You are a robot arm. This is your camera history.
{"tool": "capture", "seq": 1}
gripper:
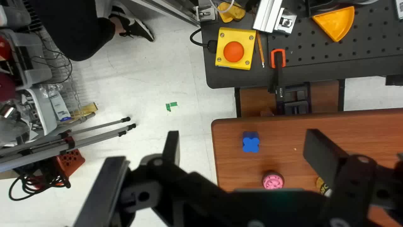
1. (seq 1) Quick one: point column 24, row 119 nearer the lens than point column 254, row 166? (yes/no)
no
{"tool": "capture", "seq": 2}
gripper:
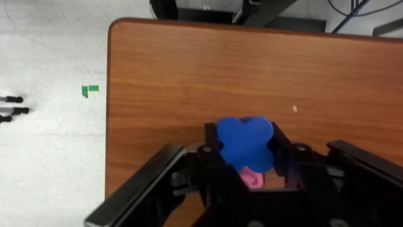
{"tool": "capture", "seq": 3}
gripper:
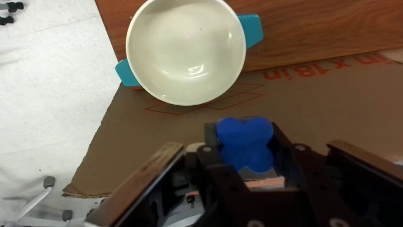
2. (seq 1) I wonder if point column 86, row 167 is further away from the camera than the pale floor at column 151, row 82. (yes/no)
yes
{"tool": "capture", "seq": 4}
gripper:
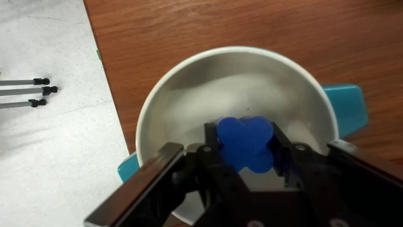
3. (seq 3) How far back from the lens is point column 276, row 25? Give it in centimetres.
It's roughly 28 cm from the lens.
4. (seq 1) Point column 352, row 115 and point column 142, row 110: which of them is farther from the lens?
Point column 142, row 110 sits farther back.
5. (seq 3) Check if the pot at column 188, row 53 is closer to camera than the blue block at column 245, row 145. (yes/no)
no
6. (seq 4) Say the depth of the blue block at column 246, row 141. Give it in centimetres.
15 cm, roughly.
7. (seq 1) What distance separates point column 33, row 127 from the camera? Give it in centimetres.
It's roughly 131 cm from the lens.
